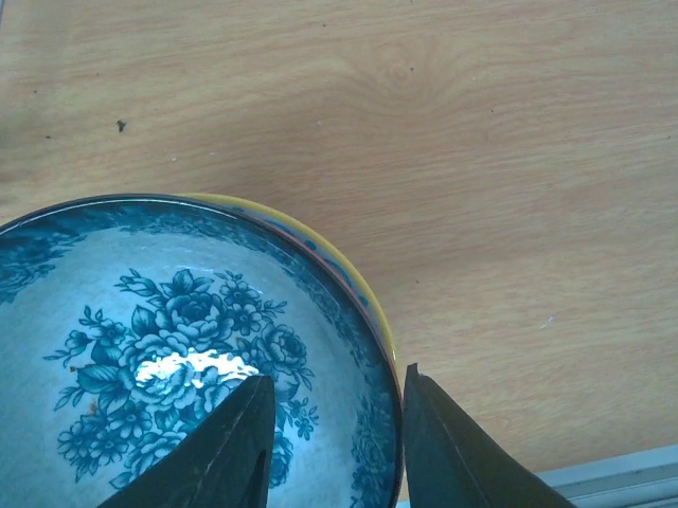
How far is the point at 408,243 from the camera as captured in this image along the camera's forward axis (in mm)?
220

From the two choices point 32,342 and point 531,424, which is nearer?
point 32,342

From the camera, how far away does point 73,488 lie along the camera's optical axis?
0.397 ft

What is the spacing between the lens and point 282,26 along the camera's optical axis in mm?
219

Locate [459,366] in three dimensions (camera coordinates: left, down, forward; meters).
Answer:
(-0.065, 0.061, 0.220)

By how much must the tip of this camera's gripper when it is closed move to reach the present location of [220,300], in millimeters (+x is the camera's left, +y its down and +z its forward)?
(36, -19, 34)

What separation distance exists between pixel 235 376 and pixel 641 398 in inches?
8.82

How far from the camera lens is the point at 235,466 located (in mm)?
65

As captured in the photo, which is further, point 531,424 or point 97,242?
point 531,424

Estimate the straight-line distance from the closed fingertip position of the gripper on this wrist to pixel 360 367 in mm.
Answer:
18

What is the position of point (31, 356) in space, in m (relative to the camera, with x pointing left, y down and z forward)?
(0.086, 0.030, 0.116)

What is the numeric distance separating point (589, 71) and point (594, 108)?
2.1 cm

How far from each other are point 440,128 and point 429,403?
0.180 metres

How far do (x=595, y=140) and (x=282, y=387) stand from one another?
216 millimetres

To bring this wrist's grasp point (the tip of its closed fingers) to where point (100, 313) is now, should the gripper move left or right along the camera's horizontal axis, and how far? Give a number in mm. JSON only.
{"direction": "left", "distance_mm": 71}

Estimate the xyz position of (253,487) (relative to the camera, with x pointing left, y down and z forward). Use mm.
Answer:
(16, 45, 79)

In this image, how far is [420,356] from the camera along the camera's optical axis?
0.718 ft

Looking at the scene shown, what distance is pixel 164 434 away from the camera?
0.437 ft

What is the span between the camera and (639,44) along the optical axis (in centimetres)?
23.3

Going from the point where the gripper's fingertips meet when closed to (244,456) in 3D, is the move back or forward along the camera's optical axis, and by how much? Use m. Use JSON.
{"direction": "back", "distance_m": 0.026}

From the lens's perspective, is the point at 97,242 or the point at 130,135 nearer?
the point at 97,242

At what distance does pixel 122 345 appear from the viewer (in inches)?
5.07

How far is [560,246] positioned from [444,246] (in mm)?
65

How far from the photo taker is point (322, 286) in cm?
11.1

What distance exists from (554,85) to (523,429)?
0.620 ft
